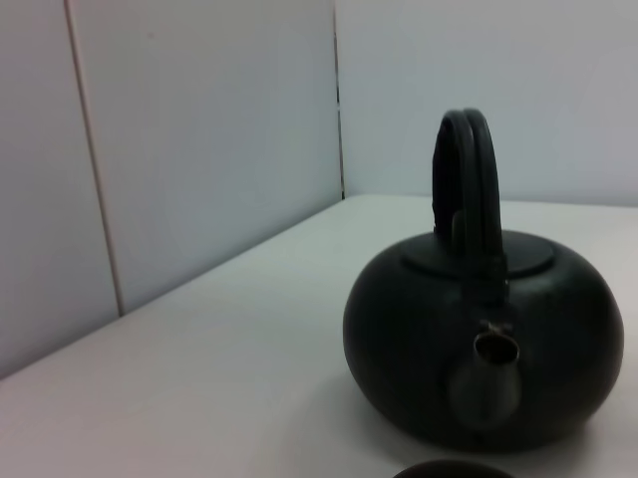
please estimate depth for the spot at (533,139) 687 mm from the camera.
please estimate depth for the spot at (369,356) 287 mm from the camera.
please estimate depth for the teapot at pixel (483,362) 207 mm from the camera.
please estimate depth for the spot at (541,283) 266 mm from the camera.
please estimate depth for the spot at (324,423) 319 mm from the camera.
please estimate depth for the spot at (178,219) 527 mm from the camera.
